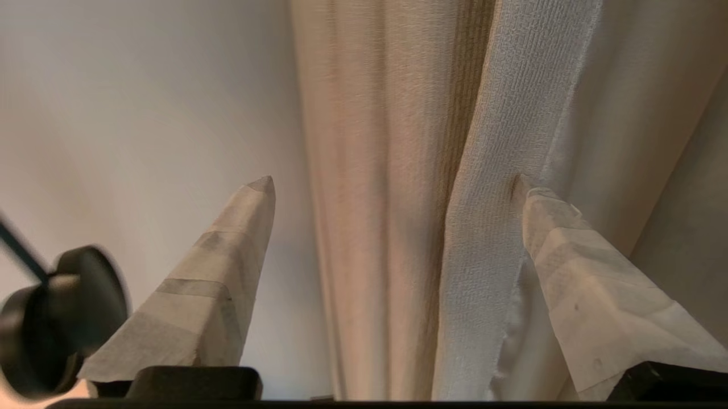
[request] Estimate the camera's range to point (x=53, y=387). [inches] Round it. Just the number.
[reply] 15
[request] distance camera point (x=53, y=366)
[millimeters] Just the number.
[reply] 377
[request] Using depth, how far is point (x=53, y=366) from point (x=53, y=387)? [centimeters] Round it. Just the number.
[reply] 2
